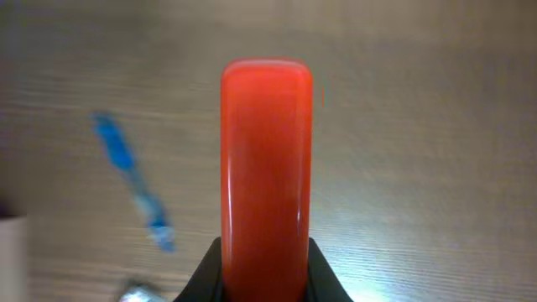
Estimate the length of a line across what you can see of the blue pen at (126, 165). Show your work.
Real size ≈ 14.9 cm
Edges: (98, 113), (172, 251)
Size in pixels = √((172 - 98)² + (251 - 113)²) = 157 px
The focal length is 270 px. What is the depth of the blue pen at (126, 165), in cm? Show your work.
Distance = focal length × real size / size in pixels = 270 × 14.9 / 157 = 25.6 cm
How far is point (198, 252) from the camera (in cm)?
26.1
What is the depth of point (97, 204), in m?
0.256
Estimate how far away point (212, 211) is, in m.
0.260
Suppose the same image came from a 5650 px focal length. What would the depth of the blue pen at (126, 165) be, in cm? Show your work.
Distance = focal length × real size / size in pixels = 5650 × 14.9 / 157 = 536.2 cm
